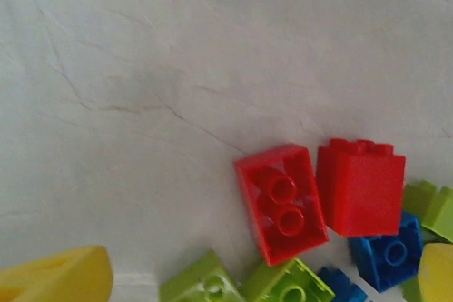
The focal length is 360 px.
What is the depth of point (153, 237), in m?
0.168
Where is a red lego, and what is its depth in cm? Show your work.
Location: (276, 177)
Opposite edges: (249, 214), (317, 193)
Size in pixels = sqrt((317 - 249)**2 + (214 - 193)**2) = 71 px
Physical size ~ 3.3 cm
Distance from the camera = focal length * physical size / size in pixels = 360 * 3.3 / 71 = 16.7 cm
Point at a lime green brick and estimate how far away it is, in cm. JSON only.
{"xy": [286, 293], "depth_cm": 17.6}
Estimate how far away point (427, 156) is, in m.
0.213
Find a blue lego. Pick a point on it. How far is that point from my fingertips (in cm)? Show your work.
Where the fingertips would meet: at (264, 263), depth ~ 9.3 cm
Blue lego: at (387, 259), depth ~ 18.4 cm
Ahead = object depth - fingertip depth = 18.4 - 9.3 = 9.1 cm
Right of the fingertips ~ 6.4 cm
Down from the fingertips ~ 3.3 cm
Straight-line distance = sqrt(ahead**2 + right**2 + down**2) = sqrt(9.1**2 + 6.4**2 + 3.3**2) = 11.6 cm
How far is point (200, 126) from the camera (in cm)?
17.1
